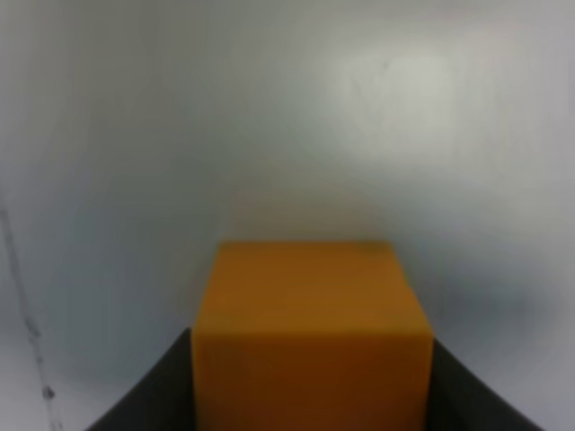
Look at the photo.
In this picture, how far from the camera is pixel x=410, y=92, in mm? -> around 123 mm
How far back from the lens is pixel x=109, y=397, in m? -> around 0.158 m
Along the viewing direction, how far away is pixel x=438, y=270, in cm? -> around 14.1 cm
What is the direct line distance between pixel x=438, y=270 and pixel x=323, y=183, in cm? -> around 3.9 cm
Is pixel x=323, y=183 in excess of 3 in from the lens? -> yes
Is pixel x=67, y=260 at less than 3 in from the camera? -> no
